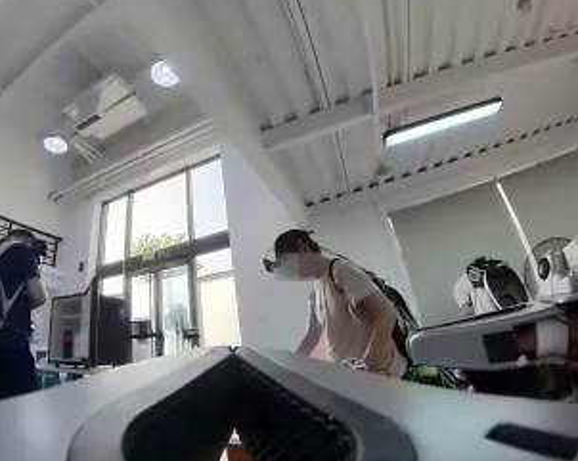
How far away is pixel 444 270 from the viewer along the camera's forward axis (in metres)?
4.071

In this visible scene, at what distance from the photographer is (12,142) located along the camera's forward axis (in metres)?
4.605

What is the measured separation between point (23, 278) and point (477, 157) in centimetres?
542.7

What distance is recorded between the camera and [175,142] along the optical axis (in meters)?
5.443

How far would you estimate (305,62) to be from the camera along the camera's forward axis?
2.033 meters

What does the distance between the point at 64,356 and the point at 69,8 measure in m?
5.610

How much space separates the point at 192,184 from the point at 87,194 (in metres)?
2.970

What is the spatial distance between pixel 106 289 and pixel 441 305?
21.045ft

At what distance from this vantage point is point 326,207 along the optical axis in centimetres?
444.2

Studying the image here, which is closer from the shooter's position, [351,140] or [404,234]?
[351,140]

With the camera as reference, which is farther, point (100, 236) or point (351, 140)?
point (100, 236)

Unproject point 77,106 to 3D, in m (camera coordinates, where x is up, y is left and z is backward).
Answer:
(2.437, 4.111, -4.401)

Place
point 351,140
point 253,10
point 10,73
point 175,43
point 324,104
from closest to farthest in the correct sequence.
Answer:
point 175,43 → point 253,10 → point 324,104 → point 351,140 → point 10,73

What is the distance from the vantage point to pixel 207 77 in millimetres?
1639

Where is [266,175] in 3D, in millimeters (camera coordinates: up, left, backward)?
(567, 219, -2900)

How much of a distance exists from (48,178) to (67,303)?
627.9cm

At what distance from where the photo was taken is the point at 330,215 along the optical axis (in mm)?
4543

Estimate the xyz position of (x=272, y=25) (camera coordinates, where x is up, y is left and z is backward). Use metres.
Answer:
(1.390, 0.069, -1.687)

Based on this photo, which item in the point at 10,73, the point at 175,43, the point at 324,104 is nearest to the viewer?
the point at 175,43

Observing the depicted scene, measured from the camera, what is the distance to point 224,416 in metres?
0.101

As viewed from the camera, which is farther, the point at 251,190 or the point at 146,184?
the point at 146,184

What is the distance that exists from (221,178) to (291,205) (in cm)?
245.6

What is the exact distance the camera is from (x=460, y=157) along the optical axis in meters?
4.099
